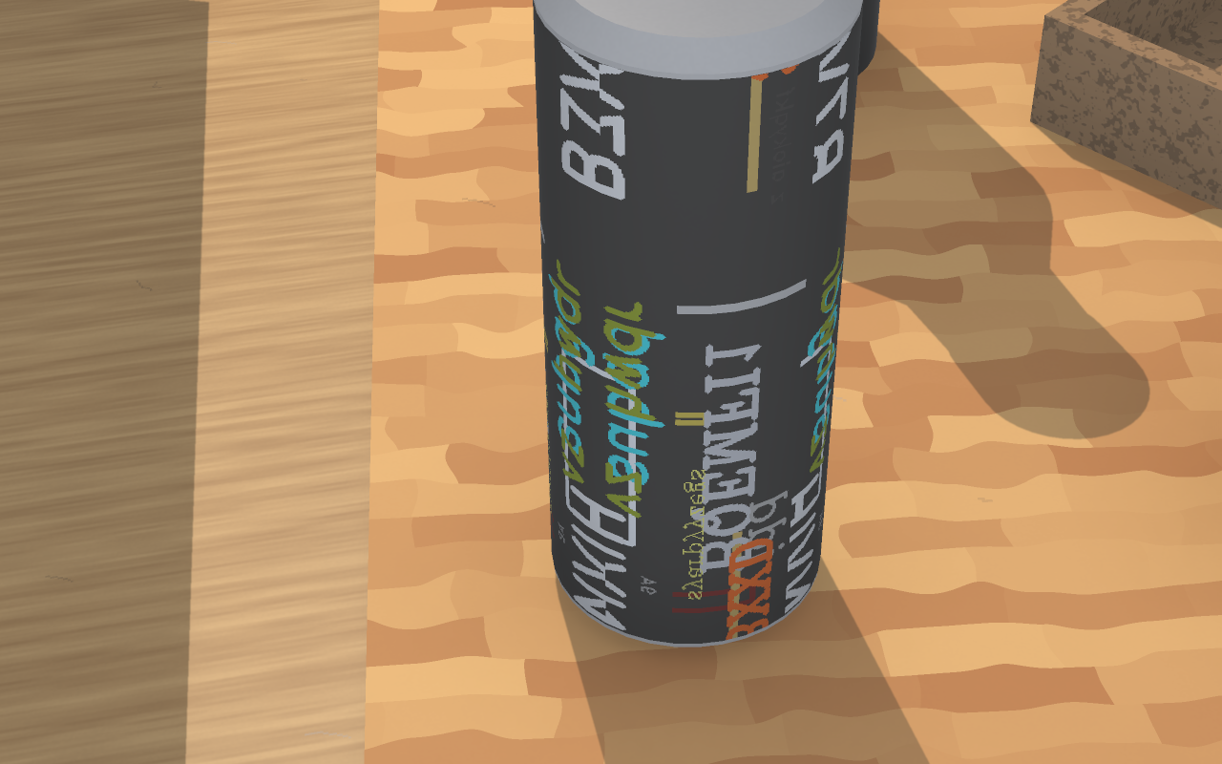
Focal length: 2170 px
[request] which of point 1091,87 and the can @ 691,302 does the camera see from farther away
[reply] point 1091,87
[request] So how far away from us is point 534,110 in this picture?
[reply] approximately 560mm
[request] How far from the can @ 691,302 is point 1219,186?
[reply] approximately 214mm
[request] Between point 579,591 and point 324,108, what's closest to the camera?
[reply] point 579,591
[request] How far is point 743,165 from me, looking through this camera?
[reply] approximately 340mm
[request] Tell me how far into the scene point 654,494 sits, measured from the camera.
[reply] approximately 385mm
